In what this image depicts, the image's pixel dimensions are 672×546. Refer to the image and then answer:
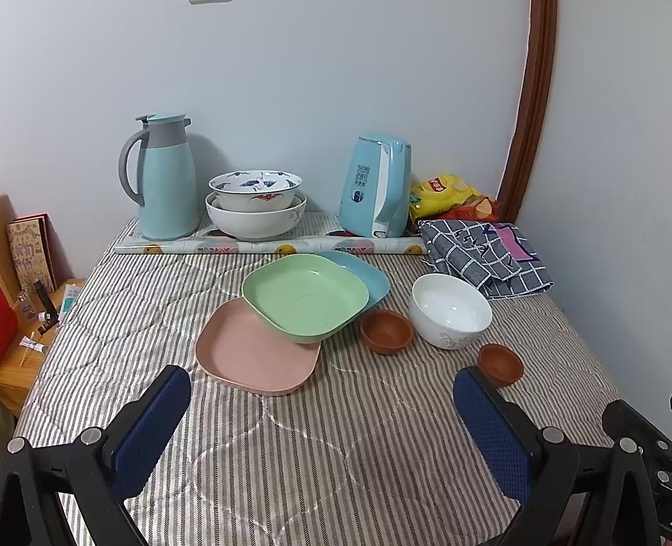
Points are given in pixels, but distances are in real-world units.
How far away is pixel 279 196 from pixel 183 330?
0.28 metres

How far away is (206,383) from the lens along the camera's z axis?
0.32 meters

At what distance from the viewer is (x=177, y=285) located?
1.484 feet

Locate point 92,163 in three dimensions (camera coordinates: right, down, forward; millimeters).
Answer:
(-562, -260, 538)

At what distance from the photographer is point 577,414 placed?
322 millimetres

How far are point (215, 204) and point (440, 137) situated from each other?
21.51 inches

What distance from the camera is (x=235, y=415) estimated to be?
293 mm

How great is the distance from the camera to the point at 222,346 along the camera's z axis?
0.36 m

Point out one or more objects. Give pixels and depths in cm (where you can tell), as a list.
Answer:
- pink plate (254,355): 36.0 cm
- folded checked cloth (482,253)
- white bowl (451,310): 45.1 cm
- green square plate (305,298): 41.9 cm
- teal thermos jug (165,176): 48.8 cm
- blue kettle (377,185): 57.2 cm

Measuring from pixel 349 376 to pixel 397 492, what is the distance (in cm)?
14.9

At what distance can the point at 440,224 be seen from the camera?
0.59m

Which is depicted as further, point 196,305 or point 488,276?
point 488,276

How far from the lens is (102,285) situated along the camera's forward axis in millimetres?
420

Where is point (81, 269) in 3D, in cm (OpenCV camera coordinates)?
(-70.3, -1.4, 66.4)

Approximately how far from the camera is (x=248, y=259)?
20.99 inches

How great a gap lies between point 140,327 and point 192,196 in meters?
0.29

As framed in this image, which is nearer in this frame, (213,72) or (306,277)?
(306,277)

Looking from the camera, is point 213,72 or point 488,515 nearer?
point 488,515
